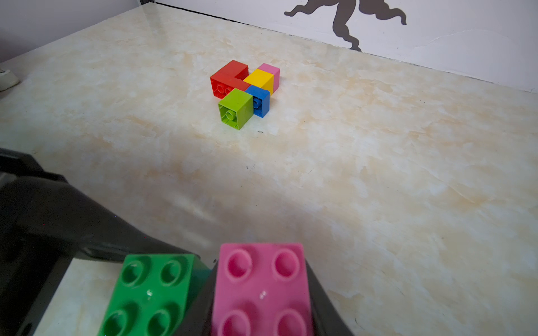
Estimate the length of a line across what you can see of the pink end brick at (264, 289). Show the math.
True size ≈ 3.1 cm
Edge pixels: (215, 289), (308, 289)
Size in the image = 308 - 215 = 93 px
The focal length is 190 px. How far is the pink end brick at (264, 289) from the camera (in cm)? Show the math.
Distance = focal length · true size / size in the image = 190 · 3.1 / 93 = 6.3 cm
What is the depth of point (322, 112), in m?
0.287
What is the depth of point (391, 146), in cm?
25.0
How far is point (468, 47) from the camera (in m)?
0.354
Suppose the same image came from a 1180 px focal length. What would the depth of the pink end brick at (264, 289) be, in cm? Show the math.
Distance = focal length · true size / size in the image = 1180 · 3.1 / 93 = 39.3 cm
